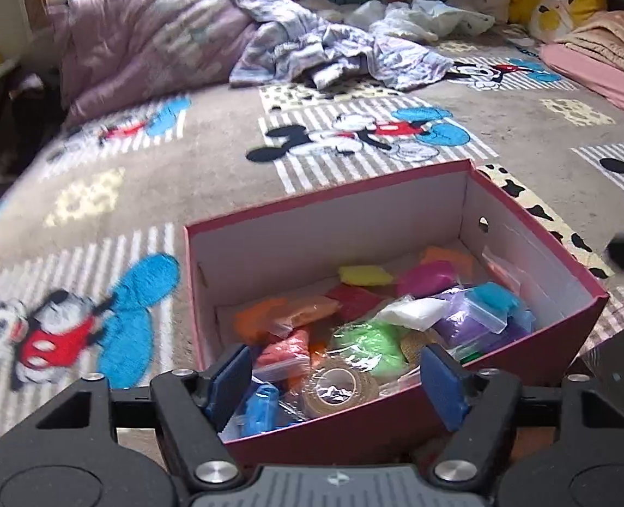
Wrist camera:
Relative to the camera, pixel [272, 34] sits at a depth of 38 in.
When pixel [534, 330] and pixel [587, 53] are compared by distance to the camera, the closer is pixel [534, 330].
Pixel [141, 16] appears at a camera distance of 36 in.
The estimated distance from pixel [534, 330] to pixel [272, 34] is 38 in.
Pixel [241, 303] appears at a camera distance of 16 in.
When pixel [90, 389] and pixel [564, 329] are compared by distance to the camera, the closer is pixel [90, 389].
